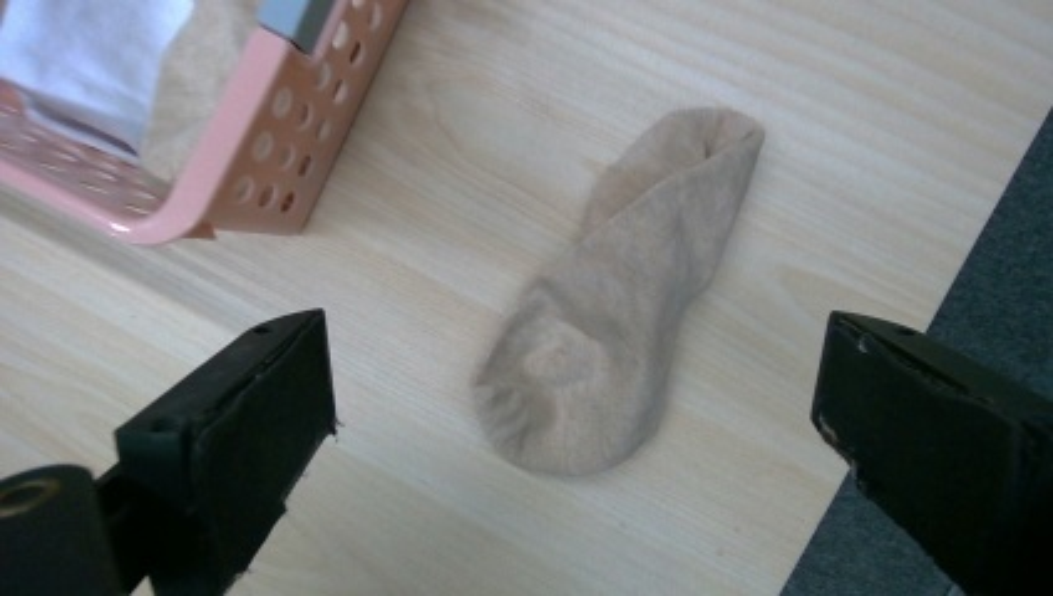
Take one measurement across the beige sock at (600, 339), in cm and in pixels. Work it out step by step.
True size ≈ 16.1 cm
Opposite edges: (528, 469), (727, 111)
Apparent size = √((727 - 528)² + (469 - 111)²) = 410 px
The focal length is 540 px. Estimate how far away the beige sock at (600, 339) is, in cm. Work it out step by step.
Distance = focal length × true size / apparent size = 540 × 16.1 / 410 = 21.2 cm
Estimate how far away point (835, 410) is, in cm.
8.6
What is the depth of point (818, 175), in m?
0.206
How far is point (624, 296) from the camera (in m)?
0.193
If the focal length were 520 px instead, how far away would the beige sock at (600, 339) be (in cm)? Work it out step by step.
Distance = focal length × true size / apparent size = 520 × 16.1 / 410 = 20.4 cm
